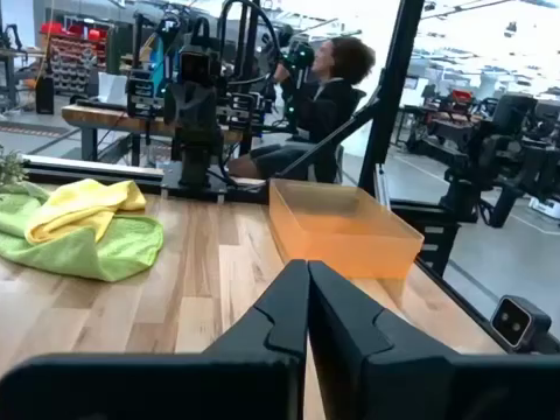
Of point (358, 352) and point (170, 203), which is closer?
point (358, 352)

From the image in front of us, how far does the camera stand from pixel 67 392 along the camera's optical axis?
0.034m

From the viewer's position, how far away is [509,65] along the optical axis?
14.703 feet

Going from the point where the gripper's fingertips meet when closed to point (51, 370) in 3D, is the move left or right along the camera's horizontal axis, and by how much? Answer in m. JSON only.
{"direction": "left", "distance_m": 0.030}

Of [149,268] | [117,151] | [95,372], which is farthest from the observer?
[117,151]

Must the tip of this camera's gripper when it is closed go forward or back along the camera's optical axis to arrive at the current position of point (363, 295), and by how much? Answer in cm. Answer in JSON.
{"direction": "back", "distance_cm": 2.9}

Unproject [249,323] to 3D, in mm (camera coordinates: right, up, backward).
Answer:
(-5, -20, -66)

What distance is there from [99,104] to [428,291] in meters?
1.799

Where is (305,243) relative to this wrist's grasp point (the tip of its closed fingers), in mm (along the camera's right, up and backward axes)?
(24, -24, -393)

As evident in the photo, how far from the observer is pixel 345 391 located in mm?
68

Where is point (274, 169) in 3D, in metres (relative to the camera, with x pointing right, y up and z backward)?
(-0.011, 0.083, -0.780)

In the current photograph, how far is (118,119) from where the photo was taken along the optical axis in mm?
1679

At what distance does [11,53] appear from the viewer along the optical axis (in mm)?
4137

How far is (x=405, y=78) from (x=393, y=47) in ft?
0.208

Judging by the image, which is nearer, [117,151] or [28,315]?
[28,315]

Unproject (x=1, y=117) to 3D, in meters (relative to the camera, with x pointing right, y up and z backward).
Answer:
(-3.176, 1.058, -4.257)

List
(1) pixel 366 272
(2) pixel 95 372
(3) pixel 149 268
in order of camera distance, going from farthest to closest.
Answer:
(1) pixel 366 272 > (3) pixel 149 268 > (2) pixel 95 372

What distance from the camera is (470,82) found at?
4.635 meters

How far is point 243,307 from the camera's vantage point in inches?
16.49

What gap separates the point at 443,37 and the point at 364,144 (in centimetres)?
449.7

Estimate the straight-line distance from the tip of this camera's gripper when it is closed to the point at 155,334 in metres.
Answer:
0.292

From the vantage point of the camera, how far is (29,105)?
4.498 meters

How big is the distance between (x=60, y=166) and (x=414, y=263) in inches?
27.50

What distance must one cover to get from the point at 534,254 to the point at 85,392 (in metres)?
4.095

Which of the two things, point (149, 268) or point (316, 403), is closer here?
point (316, 403)

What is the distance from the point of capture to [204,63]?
0.578 m

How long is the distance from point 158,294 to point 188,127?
36.0 cm
